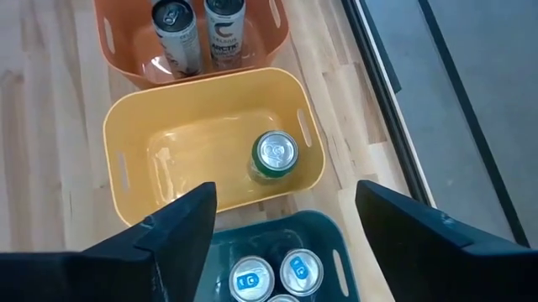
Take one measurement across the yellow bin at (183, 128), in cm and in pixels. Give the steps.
Real size ≈ 27.6 cm
Edges: (108, 164), (315, 126)
Apparent size = √((315 - 108)² + (164 - 126)²) = 210 px
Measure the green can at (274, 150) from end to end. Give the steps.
Real size ≈ 6.4 cm
Edges: (274, 131), (274, 179)
Apparent size = 179 - 131 = 48 px
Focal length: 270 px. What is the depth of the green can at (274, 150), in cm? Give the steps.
Distance = focal length · real size / apparent size = 270 · 6.4 / 48 = 36.0 cm
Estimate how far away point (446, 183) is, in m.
1.43
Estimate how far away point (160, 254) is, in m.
0.06
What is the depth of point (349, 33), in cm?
57.6
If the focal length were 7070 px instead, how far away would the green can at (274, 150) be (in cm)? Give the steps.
Distance = focal length · real size / apparent size = 7070 · 6.4 / 48 = 942.7 cm
